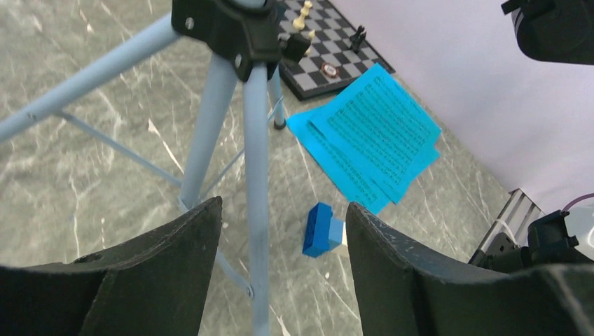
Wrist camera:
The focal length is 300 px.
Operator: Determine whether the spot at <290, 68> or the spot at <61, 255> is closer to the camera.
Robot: The spot at <61, 255>.
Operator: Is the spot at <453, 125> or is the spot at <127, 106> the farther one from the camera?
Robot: The spot at <453, 125>.
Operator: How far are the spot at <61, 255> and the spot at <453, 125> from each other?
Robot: Roughly 31.1 inches.
